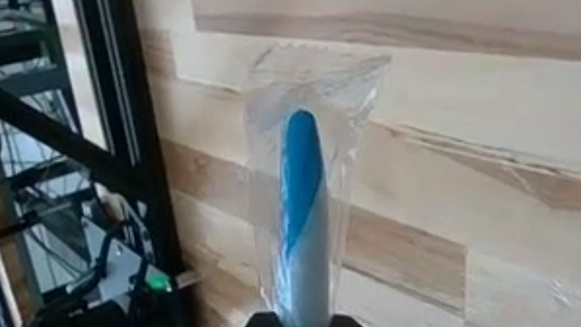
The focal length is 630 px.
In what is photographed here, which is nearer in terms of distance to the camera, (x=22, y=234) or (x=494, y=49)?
(x=494, y=49)

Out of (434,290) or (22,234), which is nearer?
(434,290)

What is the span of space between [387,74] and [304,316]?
22.6cm

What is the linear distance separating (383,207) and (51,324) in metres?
0.32

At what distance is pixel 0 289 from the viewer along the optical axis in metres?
1.44

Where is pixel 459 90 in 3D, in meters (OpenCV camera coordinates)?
(0.071, -0.030, 0.275)

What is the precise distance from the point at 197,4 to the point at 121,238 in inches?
10.40

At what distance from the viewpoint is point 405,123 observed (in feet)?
1.00

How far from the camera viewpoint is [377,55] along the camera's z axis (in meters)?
0.31

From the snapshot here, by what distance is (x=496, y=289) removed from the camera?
11.29 inches

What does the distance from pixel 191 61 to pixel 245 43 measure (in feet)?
0.24

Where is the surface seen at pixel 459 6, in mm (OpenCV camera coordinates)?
(67, -62, 265)

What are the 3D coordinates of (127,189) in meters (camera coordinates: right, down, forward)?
(-0.135, 0.022, 0.515)

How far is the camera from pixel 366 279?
361 mm

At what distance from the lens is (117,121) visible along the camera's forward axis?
0.53 meters

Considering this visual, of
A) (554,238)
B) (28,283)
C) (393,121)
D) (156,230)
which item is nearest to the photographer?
(554,238)

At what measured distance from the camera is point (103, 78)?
53.2 centimetres

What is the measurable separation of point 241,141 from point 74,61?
10.28 inches

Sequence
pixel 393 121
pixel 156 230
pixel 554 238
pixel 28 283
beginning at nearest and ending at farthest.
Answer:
pixel 554 238 < pixel 393 121 < pixel 156 230 < pixel 28 283

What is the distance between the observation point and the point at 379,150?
0.32m

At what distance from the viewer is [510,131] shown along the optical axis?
0.856 feet

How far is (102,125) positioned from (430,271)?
34.9 centimetres

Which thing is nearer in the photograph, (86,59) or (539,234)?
(539,234)
